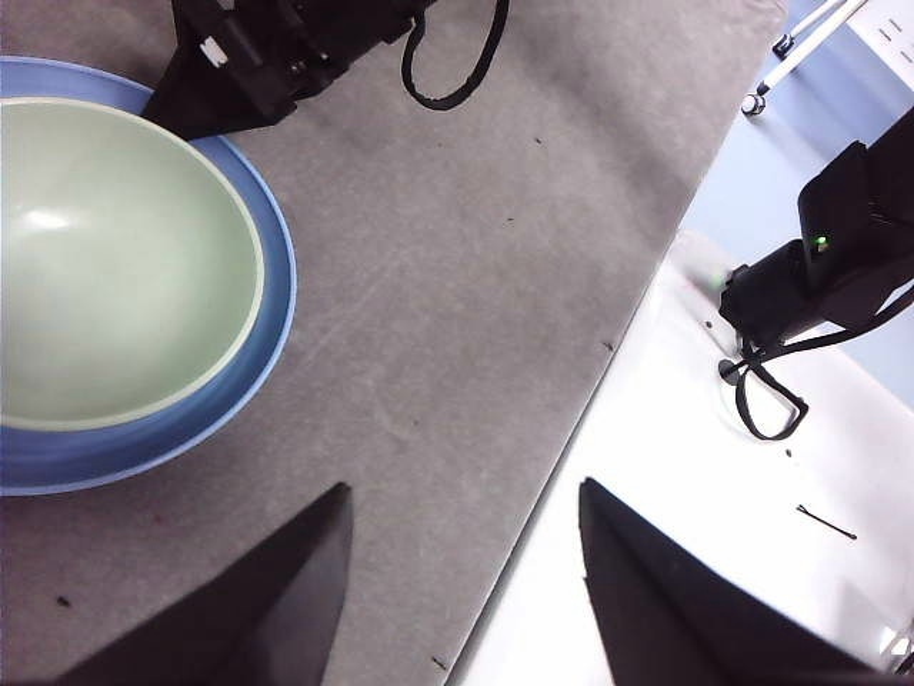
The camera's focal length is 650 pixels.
how much do i slide the jaws over and up or down so they're lined up on the bowl near (132,253)
15.9 centimetres left and 0.3 centimetres up
Am I to the right of the blue plate near (39,463), meaning I should slide left? Yes or no?
yes
How far should I advance the hand so its fingertips are level with the bowl near (132,253)?
approximately 19.8 centimetres
In gripper-forward terms, how far away is the blue plate near (39,463) from the tips?
approximately 10.5 centimetres
